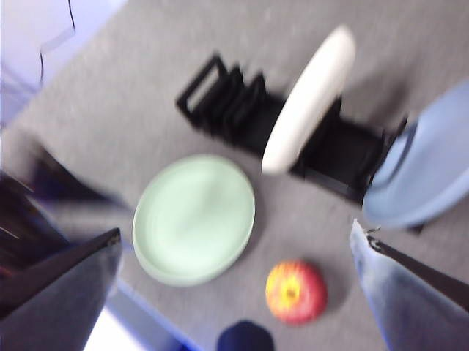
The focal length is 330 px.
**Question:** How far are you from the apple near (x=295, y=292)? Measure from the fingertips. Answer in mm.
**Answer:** 271 mm

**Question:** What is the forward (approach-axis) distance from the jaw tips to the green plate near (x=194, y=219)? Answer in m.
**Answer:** 0.342 m

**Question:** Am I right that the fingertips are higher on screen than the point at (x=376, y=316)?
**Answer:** yes

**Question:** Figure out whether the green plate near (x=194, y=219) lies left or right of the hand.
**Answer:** left

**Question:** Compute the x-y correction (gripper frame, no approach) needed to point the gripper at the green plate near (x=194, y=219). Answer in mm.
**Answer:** left 71 mm, then down 180 mm

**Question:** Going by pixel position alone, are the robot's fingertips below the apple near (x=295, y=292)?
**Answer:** no

